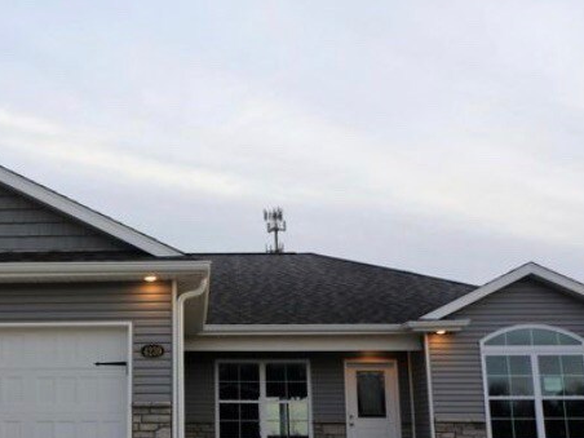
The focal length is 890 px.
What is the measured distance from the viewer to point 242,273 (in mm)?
18463

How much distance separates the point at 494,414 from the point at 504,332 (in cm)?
135

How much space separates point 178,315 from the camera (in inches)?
428

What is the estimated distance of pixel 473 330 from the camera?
607 inches

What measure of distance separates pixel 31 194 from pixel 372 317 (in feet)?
23.0

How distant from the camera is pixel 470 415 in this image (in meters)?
15.0

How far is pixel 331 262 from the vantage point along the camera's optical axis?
773 inches

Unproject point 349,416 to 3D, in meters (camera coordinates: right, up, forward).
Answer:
(0.96, -3.43, 15.68)

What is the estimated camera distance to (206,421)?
50.0 ft

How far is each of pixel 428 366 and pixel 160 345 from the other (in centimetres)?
601

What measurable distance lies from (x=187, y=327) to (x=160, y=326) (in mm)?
3683

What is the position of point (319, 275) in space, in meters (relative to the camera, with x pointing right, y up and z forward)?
(0.53, -1.17, 18.47)

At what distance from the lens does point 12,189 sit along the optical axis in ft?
36.7

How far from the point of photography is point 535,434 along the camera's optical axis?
49.8ft

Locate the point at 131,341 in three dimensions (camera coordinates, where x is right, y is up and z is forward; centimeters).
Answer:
(-194, -149, 1056)

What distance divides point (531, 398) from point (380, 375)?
2.48 m

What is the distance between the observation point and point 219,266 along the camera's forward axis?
62.3 feet
